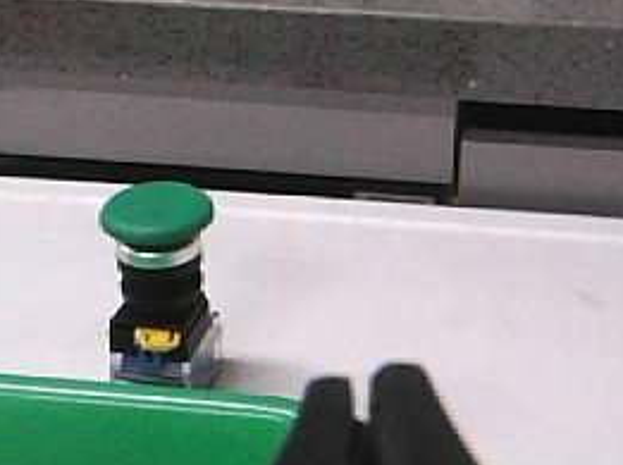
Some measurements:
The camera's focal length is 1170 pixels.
Question: Tell me the width of the green button at [153, 215] in the real world.
[A] 37 mm
[B] 75 mm
Answer: [A] 37 mm

Question: depth from camera for the green button at [153, 215]
[A] 266 mm
[B] 392 mm
[C] 853 mm
[D] 578 mm
Answer: [B] 392 mm

